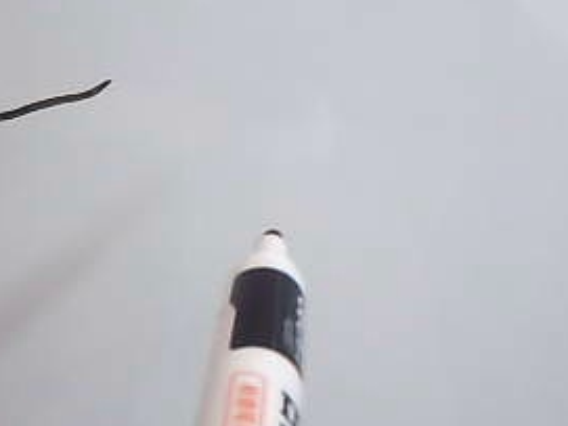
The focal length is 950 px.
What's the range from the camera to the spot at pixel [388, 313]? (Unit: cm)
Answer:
34.0
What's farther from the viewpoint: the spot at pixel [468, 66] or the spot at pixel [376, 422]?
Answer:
spot at pixel [376, 422]
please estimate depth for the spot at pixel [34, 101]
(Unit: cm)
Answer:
31.4
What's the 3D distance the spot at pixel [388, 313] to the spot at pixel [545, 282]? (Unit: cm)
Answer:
5.6
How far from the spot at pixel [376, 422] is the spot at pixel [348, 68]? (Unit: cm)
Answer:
13.6
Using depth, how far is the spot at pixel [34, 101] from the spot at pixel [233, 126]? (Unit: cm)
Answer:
6.6
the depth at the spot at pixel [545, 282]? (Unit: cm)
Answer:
33.3
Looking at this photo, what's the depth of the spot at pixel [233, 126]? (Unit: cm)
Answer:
31.5
